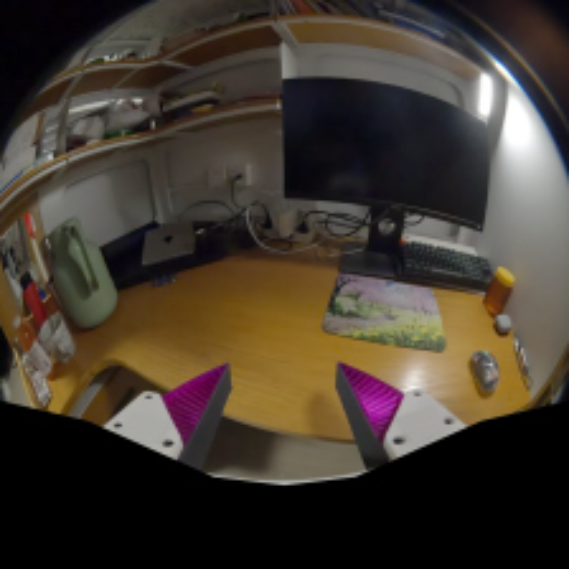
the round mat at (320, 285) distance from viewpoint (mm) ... Round mat not found
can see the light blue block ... Nope
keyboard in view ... Yep
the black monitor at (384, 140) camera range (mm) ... 385
